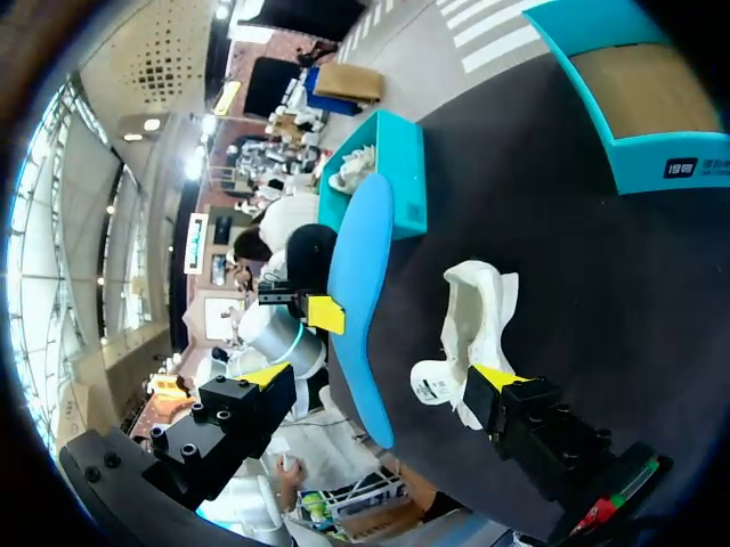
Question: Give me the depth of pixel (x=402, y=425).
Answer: That's 57.2 centimeters.

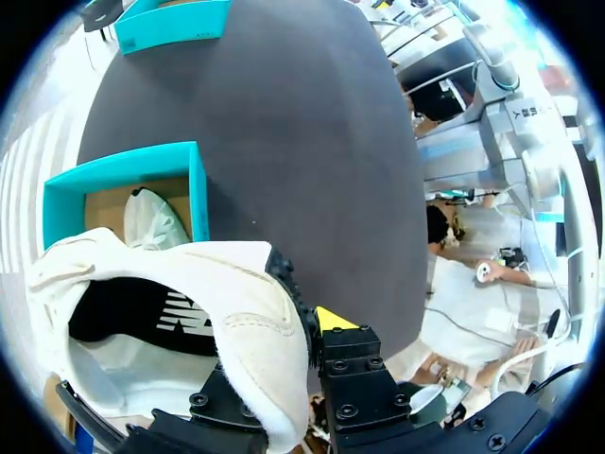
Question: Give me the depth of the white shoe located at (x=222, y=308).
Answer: That's 6.7 centimeters.

